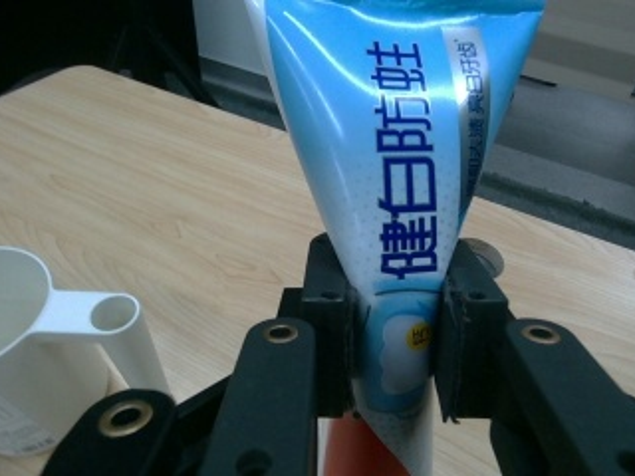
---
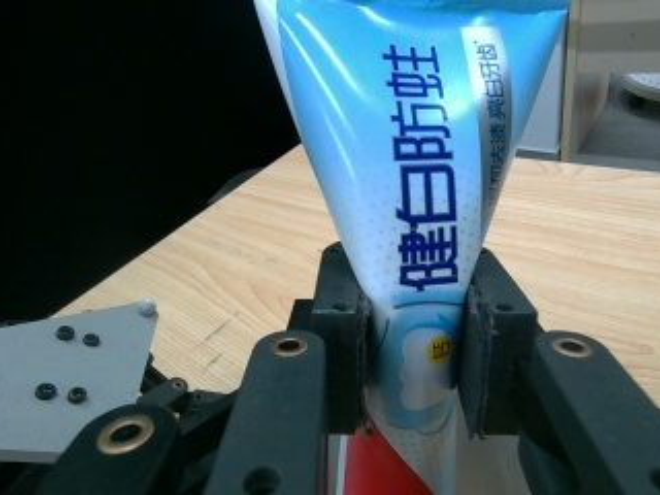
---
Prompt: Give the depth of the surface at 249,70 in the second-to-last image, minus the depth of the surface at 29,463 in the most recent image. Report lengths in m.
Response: 1.443 metres.

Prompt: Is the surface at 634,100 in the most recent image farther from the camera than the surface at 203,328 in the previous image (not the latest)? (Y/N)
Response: Y.

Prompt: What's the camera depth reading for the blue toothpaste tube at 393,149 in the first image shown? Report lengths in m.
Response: Approximately 0.074 metres.

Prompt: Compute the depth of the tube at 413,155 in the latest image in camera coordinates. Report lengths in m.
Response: Approximately 0.074 metres.

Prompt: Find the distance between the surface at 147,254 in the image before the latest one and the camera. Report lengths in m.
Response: Approximately 0.357 metres.

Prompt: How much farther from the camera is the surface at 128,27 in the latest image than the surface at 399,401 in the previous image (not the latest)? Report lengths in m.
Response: 1.129 metres.

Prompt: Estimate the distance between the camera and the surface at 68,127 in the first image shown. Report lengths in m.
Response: Approximately 0.477 metres.

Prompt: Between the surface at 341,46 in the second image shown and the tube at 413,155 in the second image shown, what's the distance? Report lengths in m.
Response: Approximately 0.022 metres.

